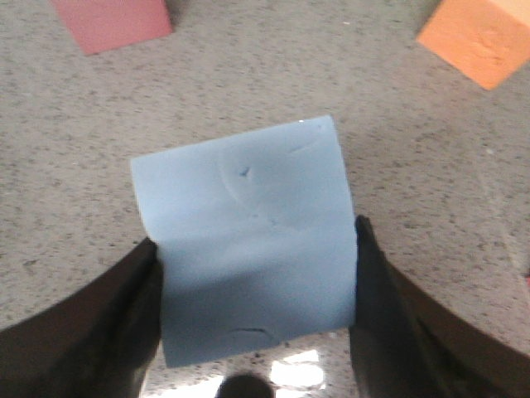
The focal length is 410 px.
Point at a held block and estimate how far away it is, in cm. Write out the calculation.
Position in the image: (249, 241)
Endpoints: (228, 137), (273, 346)
Size in pixels = √((273 − 228)² + (346 − 137)²) = 214 px
Actual size ≈ 5.9 cm
Distance = focal length × actual size / size in pixels = 410 × 5.9 / 214 = 11.3 cm
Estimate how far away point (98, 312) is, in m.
0.076
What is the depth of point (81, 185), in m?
0.254
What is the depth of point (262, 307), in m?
0.110
